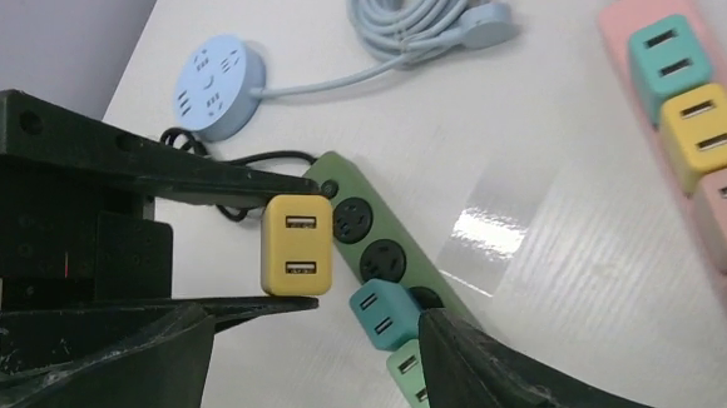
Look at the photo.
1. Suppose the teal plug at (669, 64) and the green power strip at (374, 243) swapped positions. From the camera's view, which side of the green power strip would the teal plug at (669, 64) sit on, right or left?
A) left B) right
A
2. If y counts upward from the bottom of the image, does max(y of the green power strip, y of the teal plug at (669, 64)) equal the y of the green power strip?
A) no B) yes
A
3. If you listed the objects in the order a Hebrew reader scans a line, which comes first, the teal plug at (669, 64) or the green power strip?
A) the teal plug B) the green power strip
A
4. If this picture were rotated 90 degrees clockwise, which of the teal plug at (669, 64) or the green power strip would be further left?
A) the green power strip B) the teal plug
A
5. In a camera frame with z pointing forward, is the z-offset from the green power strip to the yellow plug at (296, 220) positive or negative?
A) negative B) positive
A
